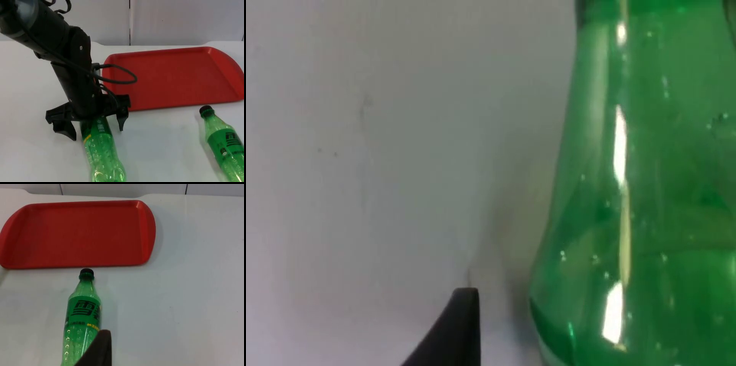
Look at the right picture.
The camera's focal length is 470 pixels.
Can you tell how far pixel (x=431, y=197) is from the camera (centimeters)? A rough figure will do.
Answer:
12 centimeters
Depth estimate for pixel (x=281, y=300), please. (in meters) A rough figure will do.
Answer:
0.12 meters
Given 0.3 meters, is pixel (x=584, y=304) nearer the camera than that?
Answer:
yes
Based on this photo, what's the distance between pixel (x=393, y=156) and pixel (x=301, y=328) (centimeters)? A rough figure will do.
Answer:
5 centimeters
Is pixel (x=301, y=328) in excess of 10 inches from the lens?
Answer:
no
